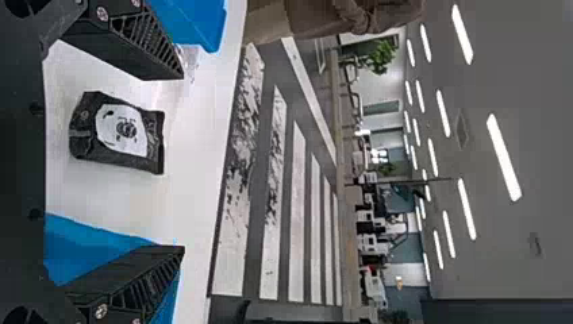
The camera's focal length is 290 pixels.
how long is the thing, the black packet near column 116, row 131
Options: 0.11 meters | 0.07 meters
0.11 meters
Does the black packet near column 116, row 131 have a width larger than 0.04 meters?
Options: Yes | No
Yes
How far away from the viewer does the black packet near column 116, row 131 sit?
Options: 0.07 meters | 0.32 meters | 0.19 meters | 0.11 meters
0.32 meters
